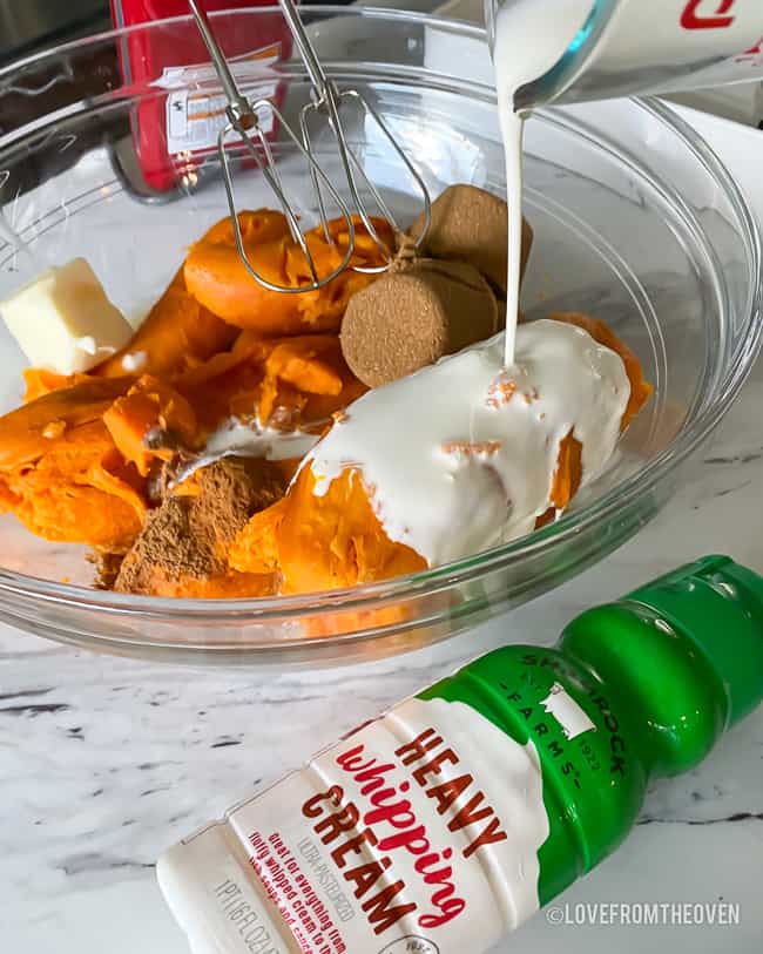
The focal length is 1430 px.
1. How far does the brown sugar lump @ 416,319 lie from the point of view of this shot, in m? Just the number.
0.529
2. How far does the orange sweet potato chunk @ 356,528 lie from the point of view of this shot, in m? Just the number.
0.467
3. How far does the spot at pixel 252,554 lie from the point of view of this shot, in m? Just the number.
0.492
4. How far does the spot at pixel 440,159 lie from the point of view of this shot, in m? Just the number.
0.663
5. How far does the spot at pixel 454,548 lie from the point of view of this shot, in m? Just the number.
0.468
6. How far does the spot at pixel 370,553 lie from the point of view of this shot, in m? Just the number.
0.464
